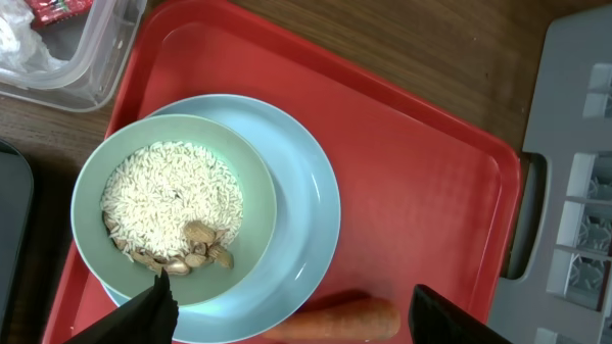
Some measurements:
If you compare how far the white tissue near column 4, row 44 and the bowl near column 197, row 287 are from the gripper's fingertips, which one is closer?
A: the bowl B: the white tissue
A
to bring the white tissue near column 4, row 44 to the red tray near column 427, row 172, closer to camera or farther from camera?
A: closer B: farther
B
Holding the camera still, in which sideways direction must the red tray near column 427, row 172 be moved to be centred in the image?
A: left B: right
A
